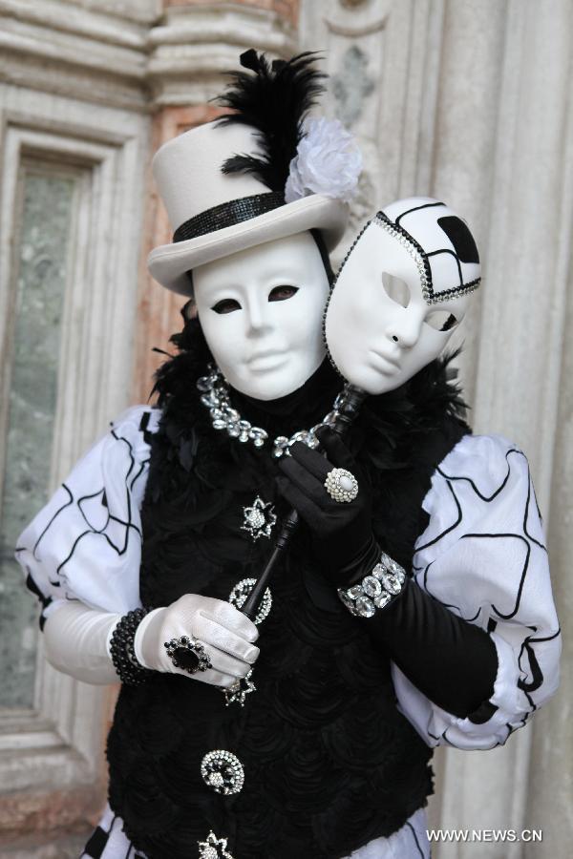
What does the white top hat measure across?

0.7 ft.

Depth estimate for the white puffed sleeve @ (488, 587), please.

5.5 ft.

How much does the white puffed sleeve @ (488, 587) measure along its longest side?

1.1 ft.

